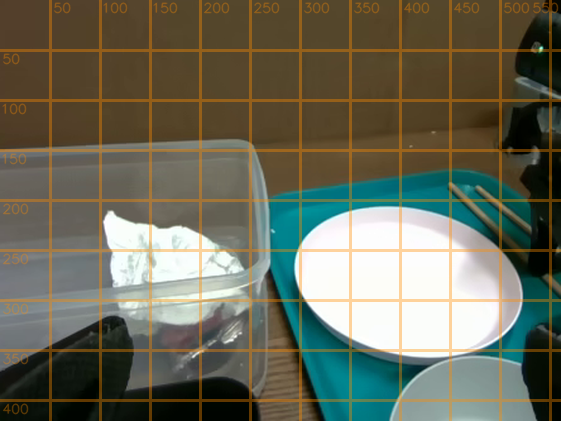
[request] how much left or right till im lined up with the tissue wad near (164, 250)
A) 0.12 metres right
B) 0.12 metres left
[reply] B)
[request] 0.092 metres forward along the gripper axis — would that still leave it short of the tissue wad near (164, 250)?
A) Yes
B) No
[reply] A)
